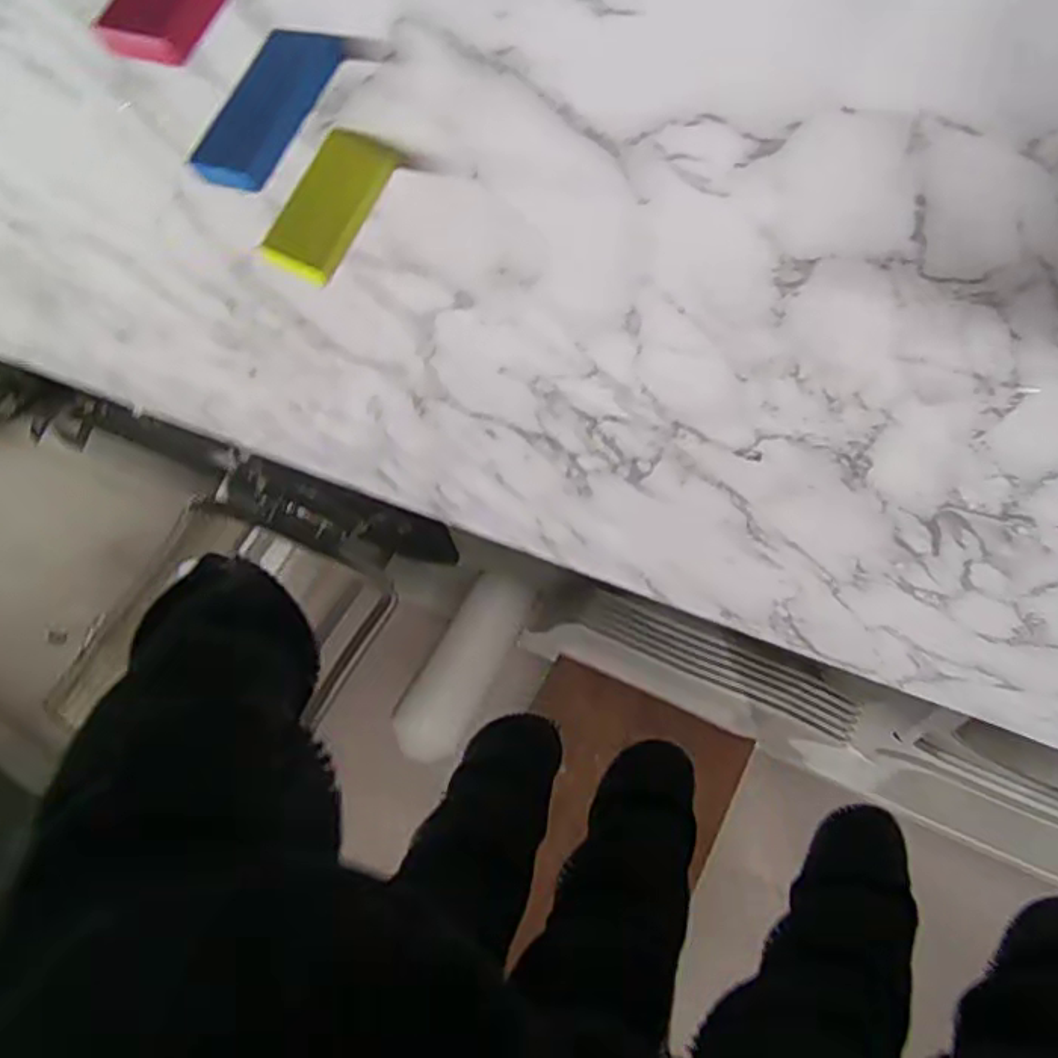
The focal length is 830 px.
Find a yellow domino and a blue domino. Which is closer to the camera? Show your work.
Yellow domino: pixel (315, 228), depth ≈ 22.7 cm
Blue domino: pixel (254, 126), depth ≈ 19.6 cm
Compare the depths: 19.6 < 22.7
Answer: blue domino
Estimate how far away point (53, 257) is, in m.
0.454
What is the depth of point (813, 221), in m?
0.190
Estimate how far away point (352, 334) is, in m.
0.378
